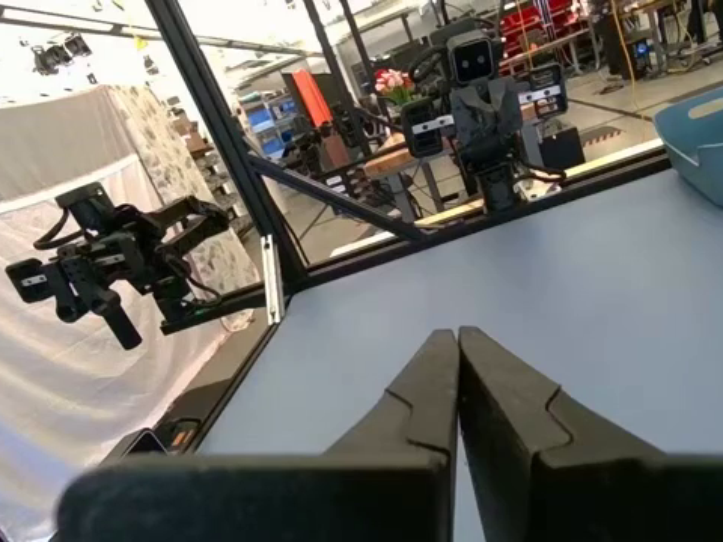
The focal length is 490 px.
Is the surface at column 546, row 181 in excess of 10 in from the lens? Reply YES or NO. YES
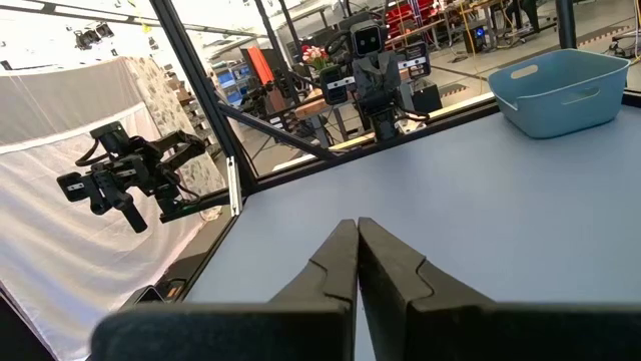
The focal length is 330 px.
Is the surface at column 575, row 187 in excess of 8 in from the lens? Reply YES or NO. YES
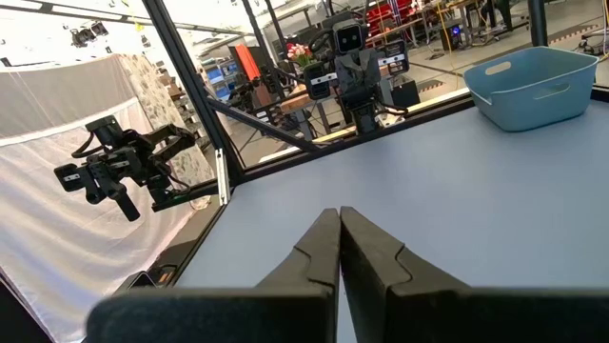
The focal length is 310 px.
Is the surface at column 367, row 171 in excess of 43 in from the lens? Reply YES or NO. NO
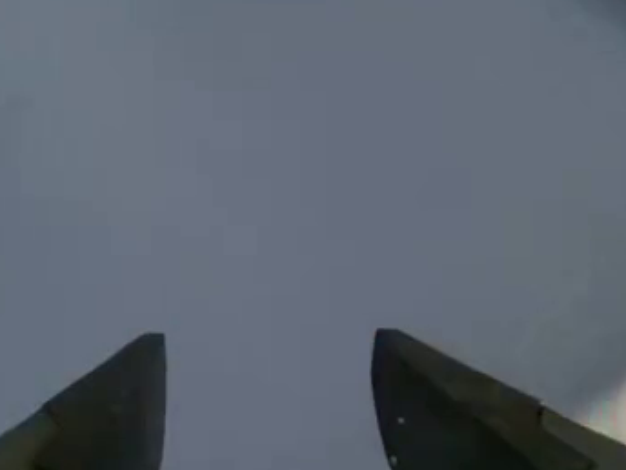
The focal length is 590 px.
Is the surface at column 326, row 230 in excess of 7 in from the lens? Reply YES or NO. YES
